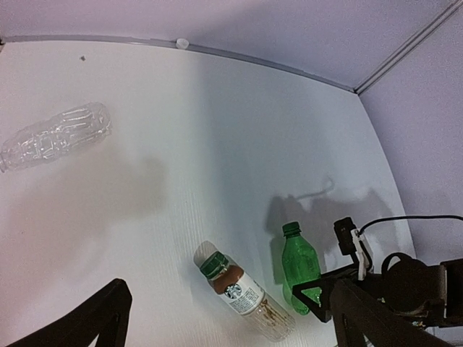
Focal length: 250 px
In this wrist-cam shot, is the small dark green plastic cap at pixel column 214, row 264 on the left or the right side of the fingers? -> Left
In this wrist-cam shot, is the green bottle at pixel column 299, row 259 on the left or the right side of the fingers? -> Right
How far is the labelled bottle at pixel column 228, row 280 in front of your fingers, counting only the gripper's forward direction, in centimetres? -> About 15.9 centimetres
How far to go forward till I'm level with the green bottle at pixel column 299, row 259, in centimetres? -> About 21.4 centimetres
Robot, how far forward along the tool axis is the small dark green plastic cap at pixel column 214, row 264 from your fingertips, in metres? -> About 0.174 metres
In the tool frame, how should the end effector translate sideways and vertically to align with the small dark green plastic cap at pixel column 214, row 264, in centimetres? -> Left 2.2 centimetres; down 16.4 centimetres
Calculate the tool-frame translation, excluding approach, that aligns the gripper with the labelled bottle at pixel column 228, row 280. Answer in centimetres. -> Left 0.2 centimetres; down 18.0 centimetres
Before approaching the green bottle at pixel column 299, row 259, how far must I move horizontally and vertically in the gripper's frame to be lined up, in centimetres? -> Right 11.2 centimetres; down 20.1 centimetres
